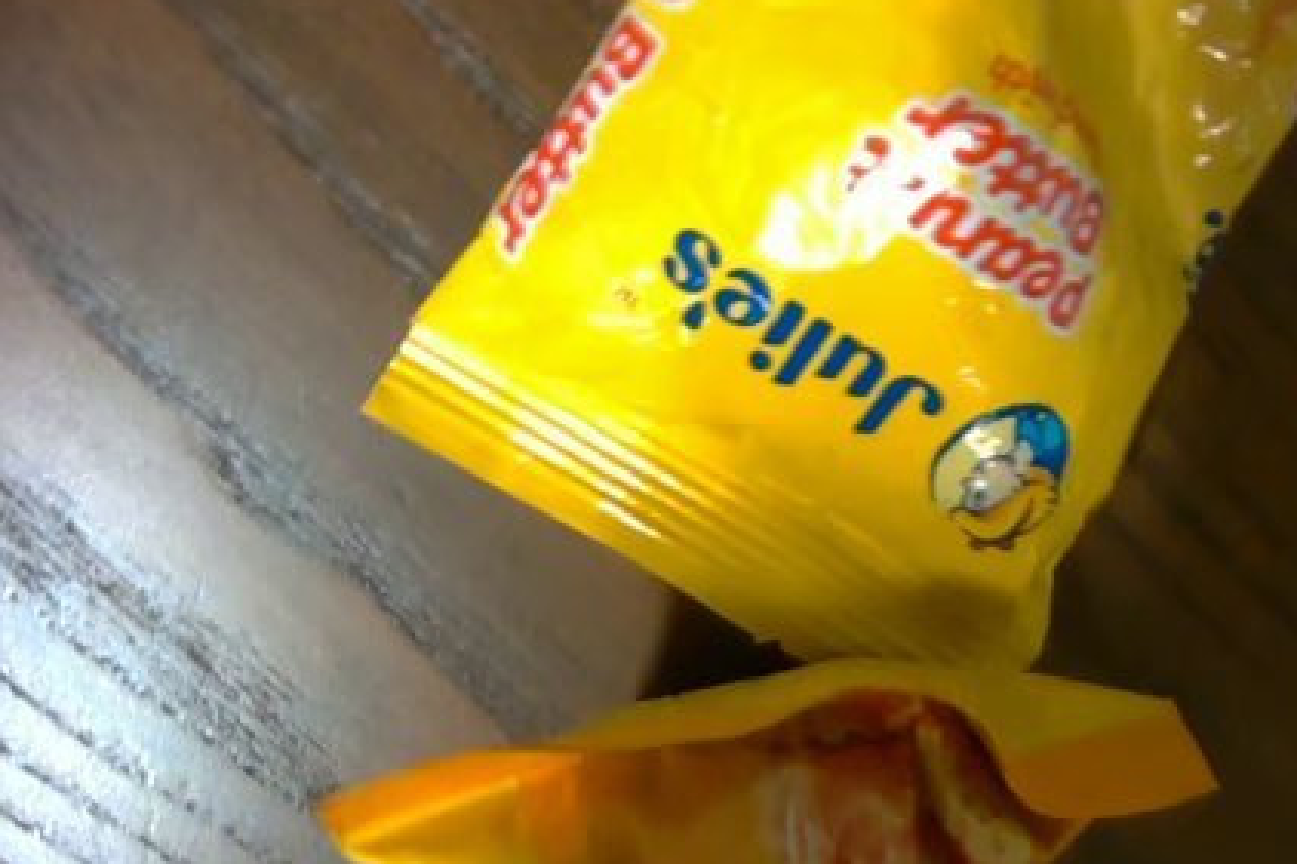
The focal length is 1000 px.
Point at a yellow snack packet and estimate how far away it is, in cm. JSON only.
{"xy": [788, 345], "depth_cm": 7.7}
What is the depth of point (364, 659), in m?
0.10
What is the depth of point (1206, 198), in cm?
9.0
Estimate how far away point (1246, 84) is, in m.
0.09
